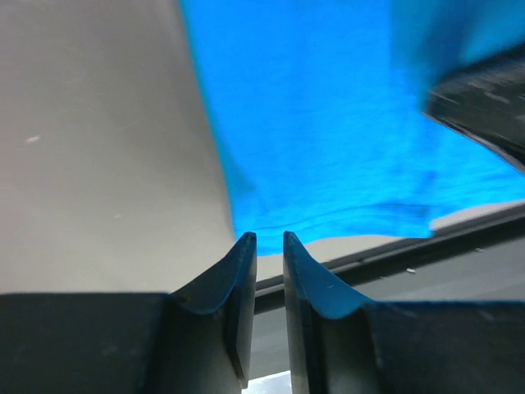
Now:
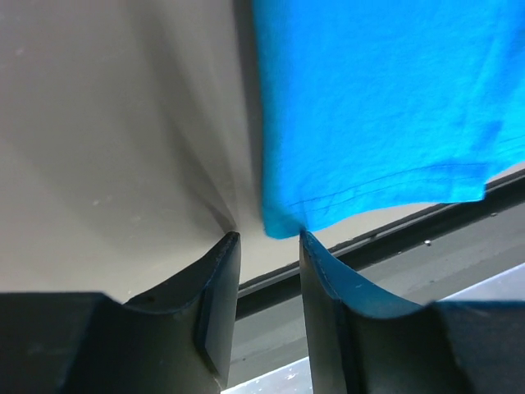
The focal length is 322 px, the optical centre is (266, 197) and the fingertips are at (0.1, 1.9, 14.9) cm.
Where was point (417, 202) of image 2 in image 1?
[370, 234]
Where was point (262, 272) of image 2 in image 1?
[264, 277]
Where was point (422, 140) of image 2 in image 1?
[365, 184]
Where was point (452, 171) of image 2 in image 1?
[397, 210]
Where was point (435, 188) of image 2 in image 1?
[384, 223]
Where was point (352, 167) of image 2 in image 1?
[303, 202]
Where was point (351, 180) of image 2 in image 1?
[305, 213]
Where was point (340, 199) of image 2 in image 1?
[298, 228]
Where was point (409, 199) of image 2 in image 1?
[362, 231]
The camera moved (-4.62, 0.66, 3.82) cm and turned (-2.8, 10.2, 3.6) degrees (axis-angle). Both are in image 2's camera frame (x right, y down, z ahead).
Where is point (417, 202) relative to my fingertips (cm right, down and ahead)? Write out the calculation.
In image 1: (370, 234)
Lens distortion: small
With the camera's turn undone = (370, 234) rotated by (2.8, -10.2, -3.6) degrees = (311, 212)
Disparity in x = 311 - 417 = -106 px
Pixels from centre = 311 - 266 = 45 px
Depth = (focal length * move right - pixels from centre * move ahead) / disparity = (322 * (-4.62) - 45 * 3.82) / (-106) = (-1487.64 - 171.9) / (-106) = -1659.54 / (-106) = 15.7 cm
Right of the camera = (x - centre x) * depth / focal length = (417 - 266) * 15.7 / 322 = 7.4 cm
Down from the camera = (y - centre y) * depth / focal length = (202 - 197) * 15.7 / 322 = 0.2 cm
From the fingertips = (right, down, depth) - fingertips = (7.4, 0.2, 15.7) - (0.1, 1.9, 14.9) = (7.3, -1.7, 0.8) cm
Between the fingers? no
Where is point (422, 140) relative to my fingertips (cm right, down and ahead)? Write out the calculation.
In image 1: (365, 184)
Lens distortion: small
With the camera's turn undone = (365, 184) rotated by (2.8, -10.2, -3.6) degrees = (304, 165)
Disparity in x = 304 - 422 = -118 px
Pixels from centre = 304 - 266 = 38 px
Depth = (focal length * move right - pixels from centre * move ahead) / disparity = (322 * (-4.62) - 38 * 3.82) / (-118) = (-1487.64 - 145.16) / (-118) = -1632.8 / (-118) = 13.8 cm
Right of the camera = (x - centre x) * depth / focal length = (422 - 266) * 13.8 / 322 = 6.7 cm
Down from the camera = (y - centre y) * depth / focal length = (140 - 197) * 13.8 / 322 = -2.4 cm
From the fingertips = (right, down, depth) - fingertips = (6.7, -2.4, 13.8) - (0.1, 1.9, 14.9) = (6.6, -4.3, -1.1) cm
Between the fingers? no
